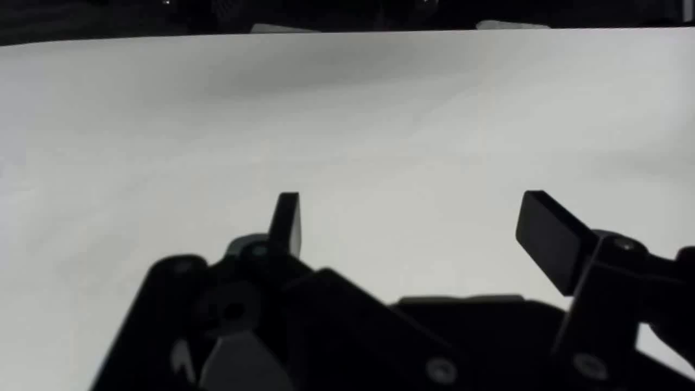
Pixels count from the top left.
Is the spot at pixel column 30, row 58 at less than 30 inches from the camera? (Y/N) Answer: Y
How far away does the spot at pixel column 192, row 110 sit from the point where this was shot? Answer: 13.7 inches
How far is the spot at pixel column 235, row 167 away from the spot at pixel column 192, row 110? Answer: 2.4 inches
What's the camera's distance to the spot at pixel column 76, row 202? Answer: 13.4 inches
